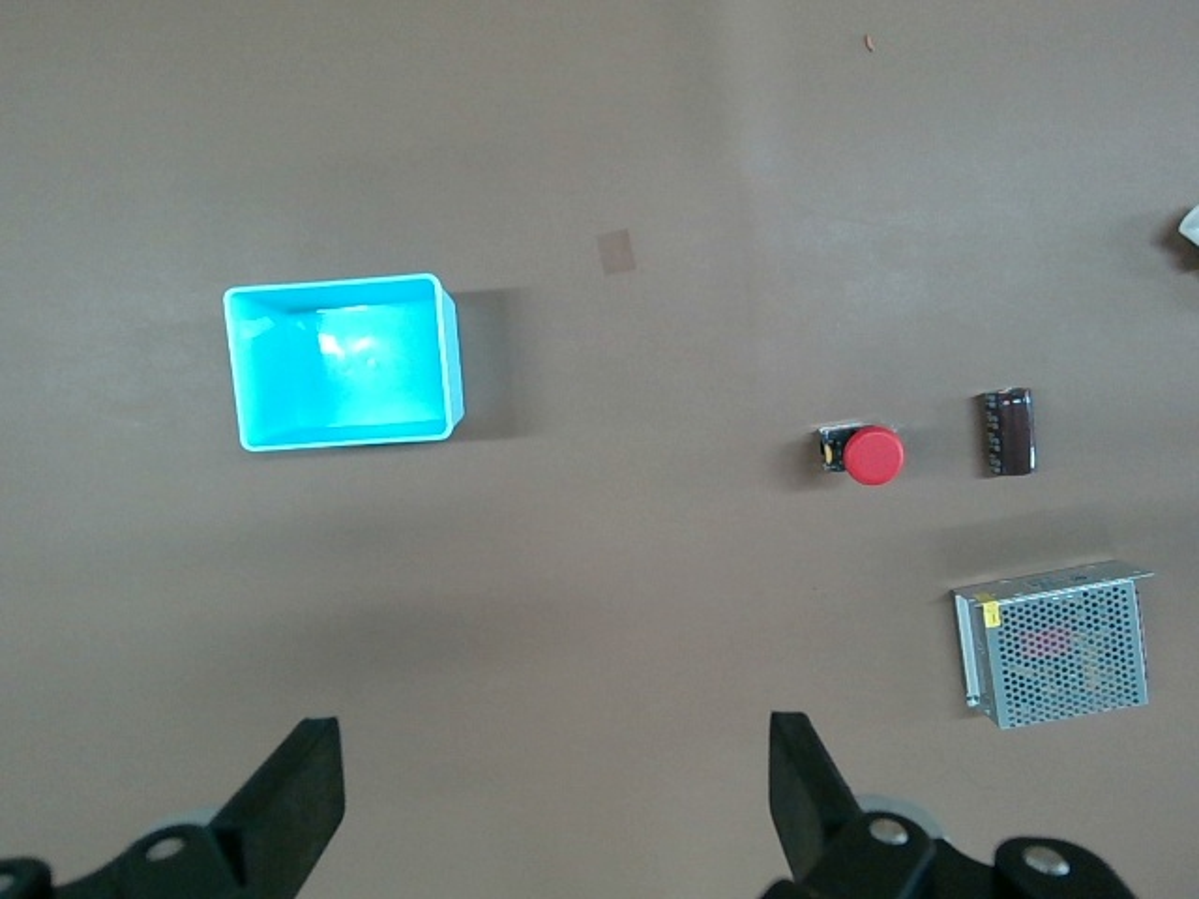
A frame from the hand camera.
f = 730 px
Query: Would you mind estimating how wide the red button is? Tell me briefly.
Result: Roughly 3.9 centimetres.
